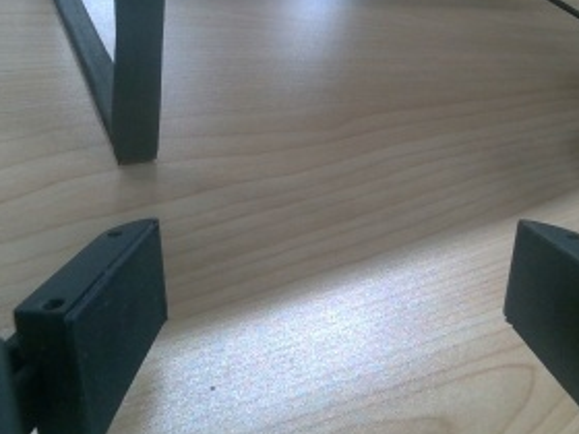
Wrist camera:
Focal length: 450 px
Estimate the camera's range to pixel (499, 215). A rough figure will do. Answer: Approximately 0.19 m
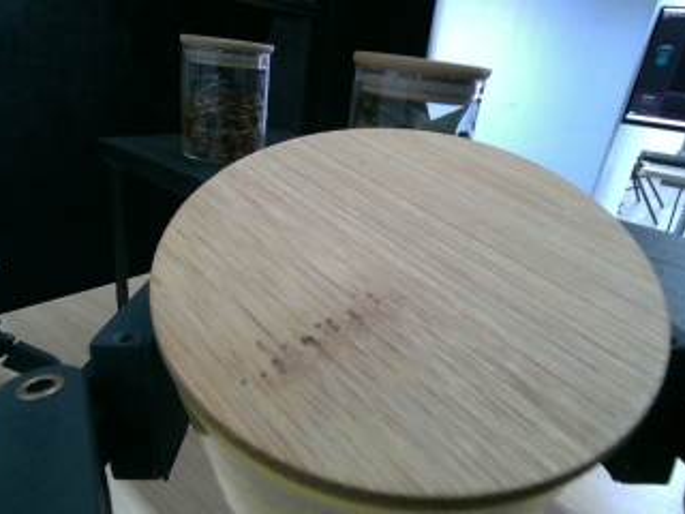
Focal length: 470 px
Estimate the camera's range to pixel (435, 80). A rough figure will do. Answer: Approximately 0.21 m
